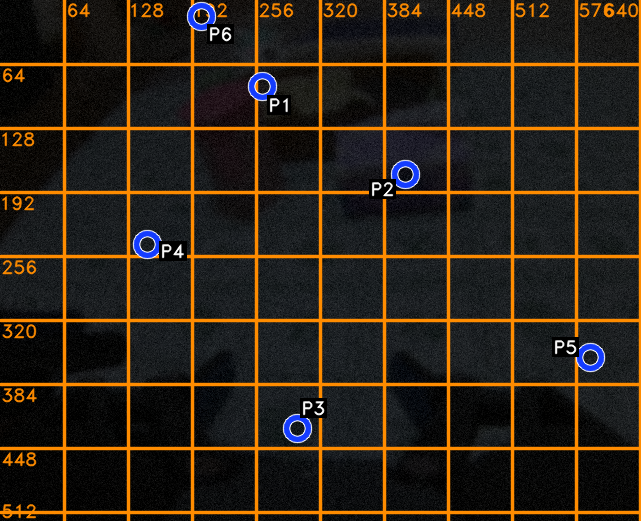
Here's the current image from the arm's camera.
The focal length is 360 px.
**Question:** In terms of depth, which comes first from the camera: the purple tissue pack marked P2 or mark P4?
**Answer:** the purple tissue pack marked P2

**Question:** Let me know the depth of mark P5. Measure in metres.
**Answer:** roughly 0.23 m

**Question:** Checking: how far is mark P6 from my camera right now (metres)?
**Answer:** roughly 1.95 m

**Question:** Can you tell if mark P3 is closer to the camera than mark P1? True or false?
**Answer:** true

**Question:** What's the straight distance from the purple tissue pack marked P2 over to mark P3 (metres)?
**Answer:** roughly 0.25 m

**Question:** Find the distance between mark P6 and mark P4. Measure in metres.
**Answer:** roughly 2.27 m

